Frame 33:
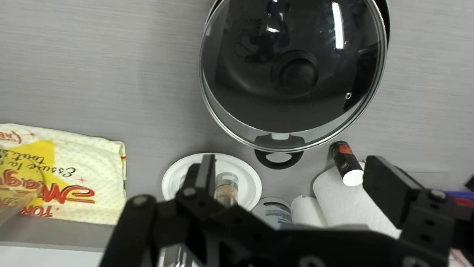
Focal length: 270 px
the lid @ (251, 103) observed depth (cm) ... 40.6
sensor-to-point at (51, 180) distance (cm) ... 63.9
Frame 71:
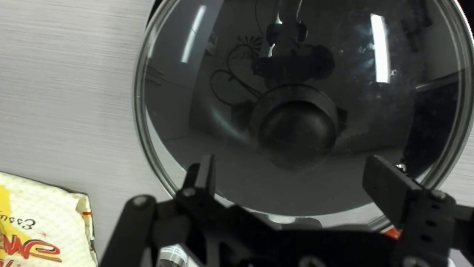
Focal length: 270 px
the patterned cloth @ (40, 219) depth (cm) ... 49.3
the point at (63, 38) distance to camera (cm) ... 33.9
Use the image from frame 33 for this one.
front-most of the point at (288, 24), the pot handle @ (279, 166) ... point at (288, 24)
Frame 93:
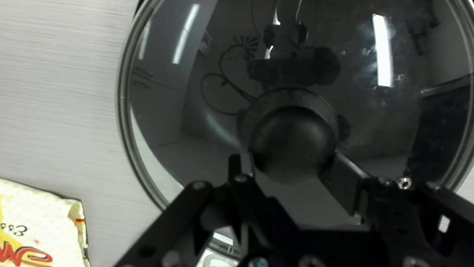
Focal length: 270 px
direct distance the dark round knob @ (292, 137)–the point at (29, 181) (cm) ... 47.9
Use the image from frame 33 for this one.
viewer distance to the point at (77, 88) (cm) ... 52.2
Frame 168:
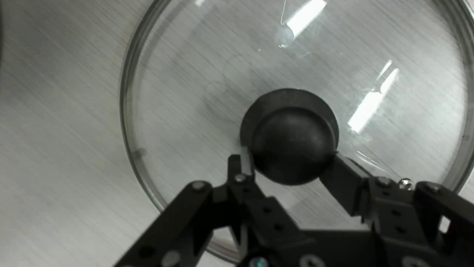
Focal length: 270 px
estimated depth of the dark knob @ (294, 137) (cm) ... 15.7
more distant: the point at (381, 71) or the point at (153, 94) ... point at (153, 94)
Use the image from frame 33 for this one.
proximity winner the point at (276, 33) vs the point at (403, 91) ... point at (276, 33)
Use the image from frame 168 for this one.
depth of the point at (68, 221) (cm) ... 27.8
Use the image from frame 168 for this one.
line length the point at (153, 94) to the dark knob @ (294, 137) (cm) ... 12.8
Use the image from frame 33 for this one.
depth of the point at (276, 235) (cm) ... 8.6
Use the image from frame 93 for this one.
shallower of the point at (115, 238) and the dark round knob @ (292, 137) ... dark round knob @ (292, 137)
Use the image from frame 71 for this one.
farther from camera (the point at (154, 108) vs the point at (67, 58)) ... point at (67, 58)
